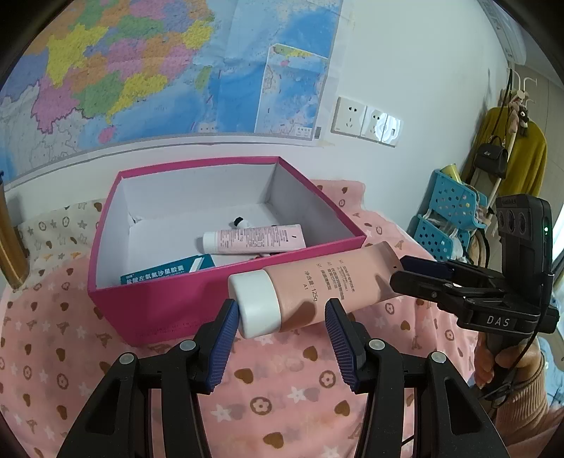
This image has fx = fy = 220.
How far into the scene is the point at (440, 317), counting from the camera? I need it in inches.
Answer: ~11.1 in
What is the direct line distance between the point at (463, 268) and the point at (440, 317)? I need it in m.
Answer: ~0.174 m
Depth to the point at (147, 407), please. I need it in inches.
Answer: ~2.0 in
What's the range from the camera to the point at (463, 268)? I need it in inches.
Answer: ~6.4 in
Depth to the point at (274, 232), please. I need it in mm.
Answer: ~314 mm
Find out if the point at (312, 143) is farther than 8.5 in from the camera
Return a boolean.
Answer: true
